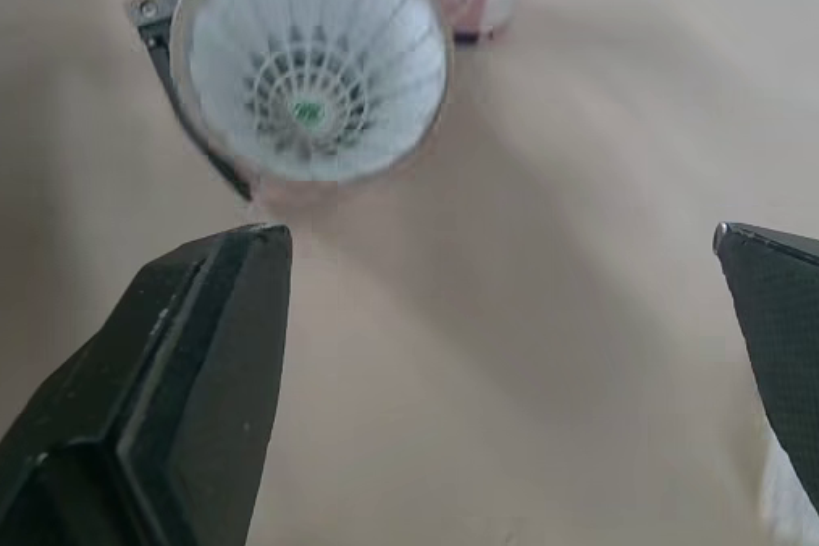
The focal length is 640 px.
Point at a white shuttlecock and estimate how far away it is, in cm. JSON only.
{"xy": [314, 50], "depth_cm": 17.7}
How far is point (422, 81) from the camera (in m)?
0.172
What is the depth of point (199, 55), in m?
0.154
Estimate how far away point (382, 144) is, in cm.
17.4
